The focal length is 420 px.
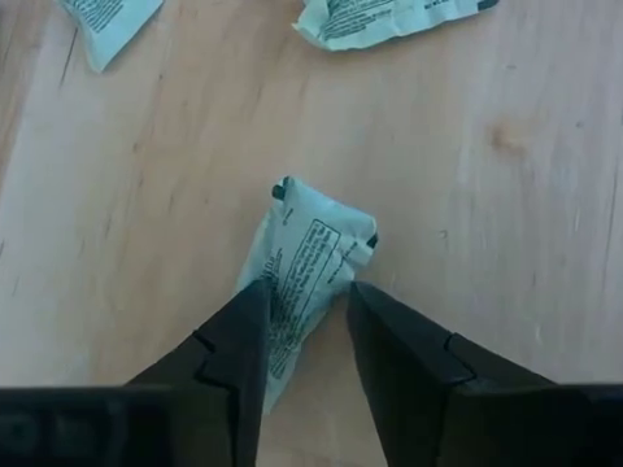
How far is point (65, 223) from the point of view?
0.121 metres

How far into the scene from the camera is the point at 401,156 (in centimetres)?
11.5

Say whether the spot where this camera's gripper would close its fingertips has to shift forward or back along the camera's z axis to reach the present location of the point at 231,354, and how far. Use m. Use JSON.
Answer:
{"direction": "back", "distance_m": 0.043}

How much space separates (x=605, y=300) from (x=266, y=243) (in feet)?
0.276

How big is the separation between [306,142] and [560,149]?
65 mm

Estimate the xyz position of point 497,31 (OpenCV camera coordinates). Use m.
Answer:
(0.050, -0.055, 0.117)

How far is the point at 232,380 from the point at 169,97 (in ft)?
0.308

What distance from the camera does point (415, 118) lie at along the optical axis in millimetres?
116

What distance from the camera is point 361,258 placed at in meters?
0.108

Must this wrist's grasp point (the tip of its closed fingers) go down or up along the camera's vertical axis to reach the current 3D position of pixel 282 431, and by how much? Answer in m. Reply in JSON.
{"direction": "down", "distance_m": 0.033}

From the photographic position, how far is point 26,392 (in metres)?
0.034

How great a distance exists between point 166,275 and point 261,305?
41 millimetres

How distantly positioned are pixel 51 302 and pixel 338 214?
3.44 inches

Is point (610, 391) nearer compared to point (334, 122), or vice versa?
point (610, 391)

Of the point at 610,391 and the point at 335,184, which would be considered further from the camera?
the point at 335,184

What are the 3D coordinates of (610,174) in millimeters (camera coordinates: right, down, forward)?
(74, -15, 110)

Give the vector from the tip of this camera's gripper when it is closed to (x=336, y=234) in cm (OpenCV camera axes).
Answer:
(0.4, -1.8, -0.4)

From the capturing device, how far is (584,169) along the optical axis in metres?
0.111

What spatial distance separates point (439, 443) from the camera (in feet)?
0.210

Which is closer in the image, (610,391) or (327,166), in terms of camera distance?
(610,391)

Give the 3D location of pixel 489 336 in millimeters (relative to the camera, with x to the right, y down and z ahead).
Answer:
(44, 25, 108)

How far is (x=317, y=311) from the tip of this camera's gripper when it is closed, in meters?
0.003

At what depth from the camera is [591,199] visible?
0.361ft

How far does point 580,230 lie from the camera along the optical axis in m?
0.109
